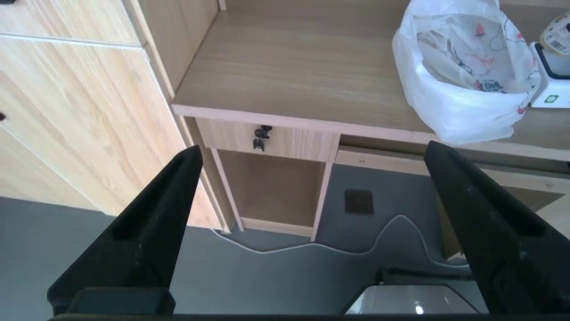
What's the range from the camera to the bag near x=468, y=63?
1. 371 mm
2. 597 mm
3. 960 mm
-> 2
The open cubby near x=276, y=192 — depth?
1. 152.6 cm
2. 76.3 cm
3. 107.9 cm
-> 3
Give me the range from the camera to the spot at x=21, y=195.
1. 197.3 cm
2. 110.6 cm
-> 2
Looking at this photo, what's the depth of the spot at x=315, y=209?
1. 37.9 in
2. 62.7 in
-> 1
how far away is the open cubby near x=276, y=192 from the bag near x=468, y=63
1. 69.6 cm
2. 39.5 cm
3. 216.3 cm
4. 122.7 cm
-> 1
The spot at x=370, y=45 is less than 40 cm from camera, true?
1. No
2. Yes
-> 1
